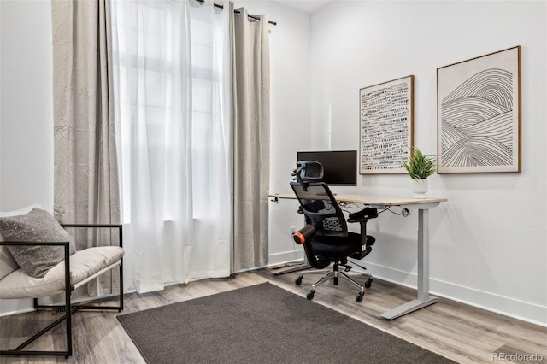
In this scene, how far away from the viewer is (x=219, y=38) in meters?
3.45

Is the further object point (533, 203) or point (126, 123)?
point (126, 123)

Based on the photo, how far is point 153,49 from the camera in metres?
3.04

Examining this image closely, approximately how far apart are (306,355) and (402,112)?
239 cm

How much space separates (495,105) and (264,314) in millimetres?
2389

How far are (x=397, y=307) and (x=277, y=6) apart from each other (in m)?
3.53

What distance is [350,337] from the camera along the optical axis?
210cm

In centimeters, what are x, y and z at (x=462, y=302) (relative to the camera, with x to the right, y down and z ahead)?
(157, 100, 272)

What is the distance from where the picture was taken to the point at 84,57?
8.77 feet

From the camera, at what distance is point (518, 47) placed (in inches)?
94.7

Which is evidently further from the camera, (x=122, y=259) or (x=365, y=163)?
(x=365, y=163)

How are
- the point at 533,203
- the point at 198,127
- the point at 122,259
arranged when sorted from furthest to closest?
the point at 198,127
the point at 122,259
the point at 533,203

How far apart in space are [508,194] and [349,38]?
2.32m

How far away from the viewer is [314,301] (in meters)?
2.76

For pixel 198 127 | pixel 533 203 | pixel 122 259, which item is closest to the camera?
pixel 533 203

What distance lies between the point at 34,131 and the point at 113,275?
131 cm

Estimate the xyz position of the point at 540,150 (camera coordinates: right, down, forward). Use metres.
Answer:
(1.88, -0.22, 2.31)

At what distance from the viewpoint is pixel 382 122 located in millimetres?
3387

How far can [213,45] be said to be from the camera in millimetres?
3367

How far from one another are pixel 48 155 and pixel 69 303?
132cm

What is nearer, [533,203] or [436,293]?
[533,203]

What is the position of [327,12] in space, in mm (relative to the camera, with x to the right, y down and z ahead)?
(663, -2072, 4004)

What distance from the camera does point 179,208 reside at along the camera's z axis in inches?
125
